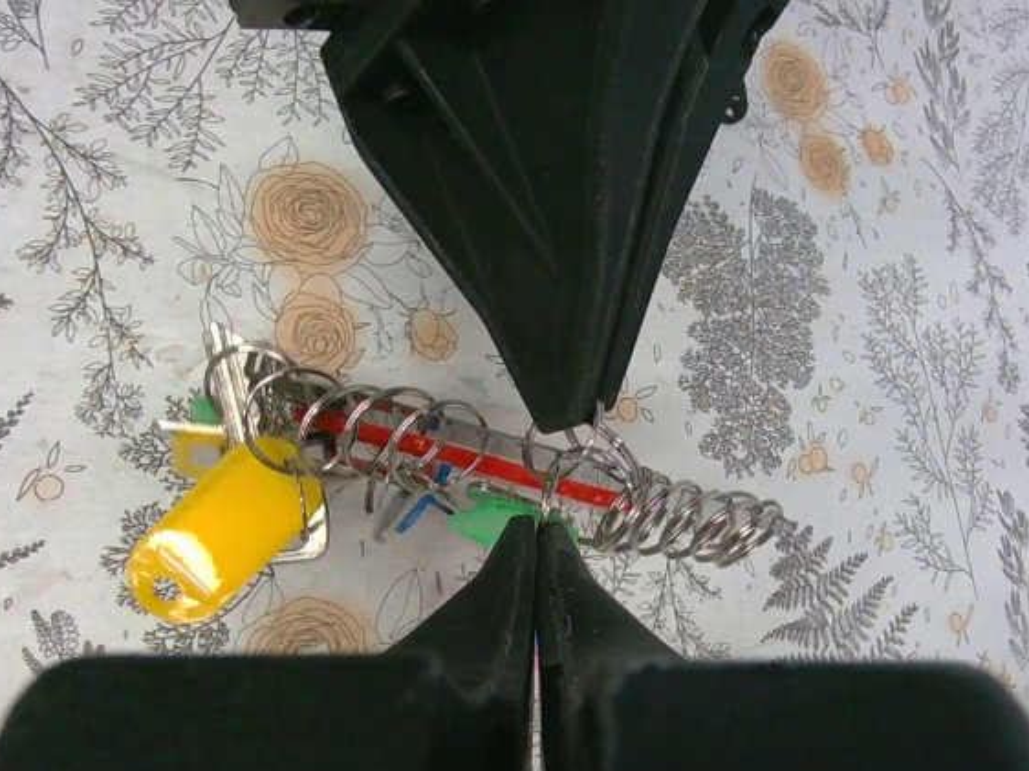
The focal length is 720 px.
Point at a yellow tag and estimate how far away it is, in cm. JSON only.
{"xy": [244, 511], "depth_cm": 16.3}
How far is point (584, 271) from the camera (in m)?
0.127
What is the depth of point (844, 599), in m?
0.307
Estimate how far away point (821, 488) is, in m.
0.310
